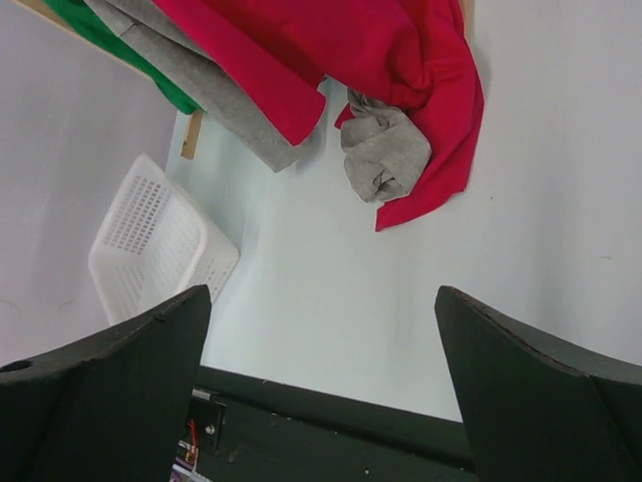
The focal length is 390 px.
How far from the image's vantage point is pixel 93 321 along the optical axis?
0.848 meters

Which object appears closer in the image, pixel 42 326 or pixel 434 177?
pixel 434 177

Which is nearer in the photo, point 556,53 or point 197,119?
point 556,53

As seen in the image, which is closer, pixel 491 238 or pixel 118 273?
pixel 491 238

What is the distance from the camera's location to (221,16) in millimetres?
301

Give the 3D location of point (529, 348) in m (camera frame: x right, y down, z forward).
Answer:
(0.044, 0.023, 0.084)

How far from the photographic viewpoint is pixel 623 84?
0.369 metres

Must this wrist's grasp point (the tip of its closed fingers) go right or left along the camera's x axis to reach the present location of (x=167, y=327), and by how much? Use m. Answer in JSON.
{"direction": "left", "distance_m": 0.043}

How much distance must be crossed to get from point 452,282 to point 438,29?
287 mm

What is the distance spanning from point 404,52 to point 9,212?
0.771m

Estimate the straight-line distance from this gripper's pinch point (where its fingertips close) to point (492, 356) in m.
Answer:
0.068

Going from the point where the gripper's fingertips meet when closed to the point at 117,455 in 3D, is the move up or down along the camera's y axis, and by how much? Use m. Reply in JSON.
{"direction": "down", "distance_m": 0.029}

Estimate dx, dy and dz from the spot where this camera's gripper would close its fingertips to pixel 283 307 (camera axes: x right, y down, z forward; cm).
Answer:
(-6.1, 7.8, 43.1)

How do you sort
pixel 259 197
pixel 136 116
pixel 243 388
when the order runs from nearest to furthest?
pixel 243 388
pixel 259 197
pixel 136 116

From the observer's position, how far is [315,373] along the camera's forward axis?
51.9 centimetres

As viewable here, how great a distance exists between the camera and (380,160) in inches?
18.60

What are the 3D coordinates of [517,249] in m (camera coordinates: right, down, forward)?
(0.195, 0.006, 0.397)

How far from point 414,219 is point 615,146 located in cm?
20.8

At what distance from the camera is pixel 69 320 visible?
812 mm

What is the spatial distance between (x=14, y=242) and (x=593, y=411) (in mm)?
935

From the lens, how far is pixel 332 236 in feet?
1.812

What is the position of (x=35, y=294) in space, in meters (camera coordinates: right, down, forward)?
(-0.574, 0.101, 0.768)

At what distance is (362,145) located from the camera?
1.503 ft

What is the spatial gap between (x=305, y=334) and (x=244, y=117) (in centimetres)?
30.0

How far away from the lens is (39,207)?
77.8cm

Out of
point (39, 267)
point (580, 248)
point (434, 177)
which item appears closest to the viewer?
point (580, 248)

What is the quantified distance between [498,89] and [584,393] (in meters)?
0.460
